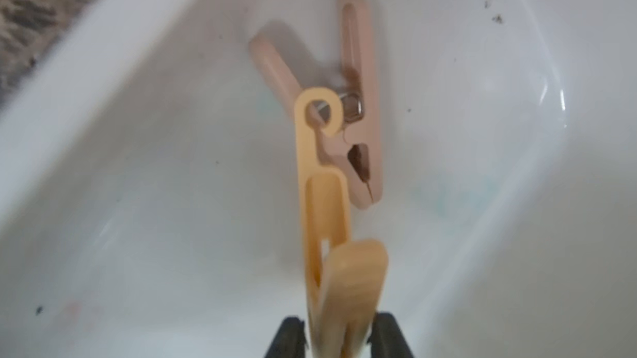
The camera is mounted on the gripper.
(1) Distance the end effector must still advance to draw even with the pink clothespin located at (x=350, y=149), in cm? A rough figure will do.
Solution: 3 cm
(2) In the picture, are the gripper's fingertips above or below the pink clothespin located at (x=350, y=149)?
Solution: below
